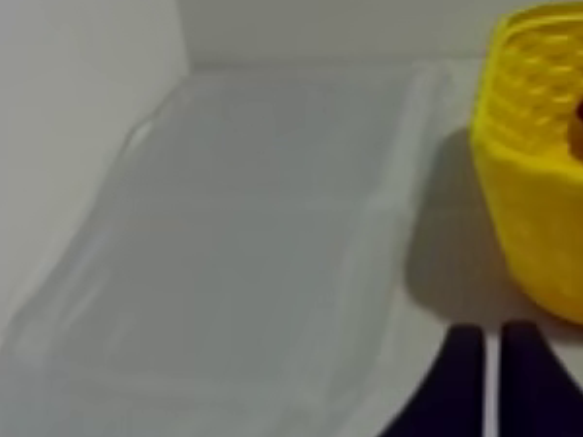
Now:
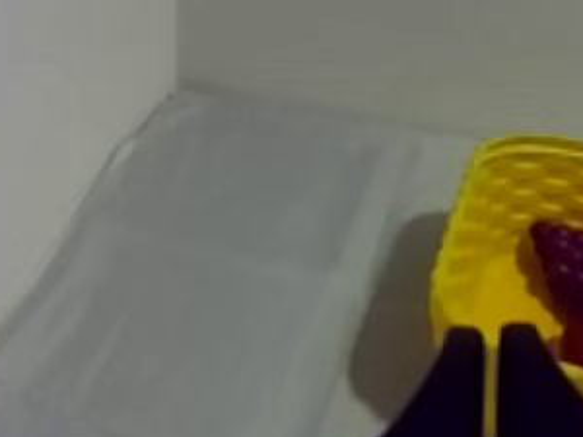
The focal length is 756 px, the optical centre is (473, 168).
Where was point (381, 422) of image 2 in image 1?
[448, 324]
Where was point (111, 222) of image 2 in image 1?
[133, 198]
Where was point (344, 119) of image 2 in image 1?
[365, 66]
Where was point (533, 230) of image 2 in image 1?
[580, 110]
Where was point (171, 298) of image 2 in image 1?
[201, 251]
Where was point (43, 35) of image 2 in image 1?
[32, 4]
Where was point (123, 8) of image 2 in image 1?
out of view
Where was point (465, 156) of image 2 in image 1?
hidden
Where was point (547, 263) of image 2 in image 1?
out of view
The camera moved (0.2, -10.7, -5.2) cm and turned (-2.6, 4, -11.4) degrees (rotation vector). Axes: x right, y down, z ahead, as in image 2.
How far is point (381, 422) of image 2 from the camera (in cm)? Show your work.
In image 1: (448, 324)
Lens distortion: too large to triangulate
Estimated depth: about 48.0 cm
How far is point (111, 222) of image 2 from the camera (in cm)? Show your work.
In image 1: (133, 198)
Lens distortion: too large to triangulate
Estimated depth: about 60.0 cm
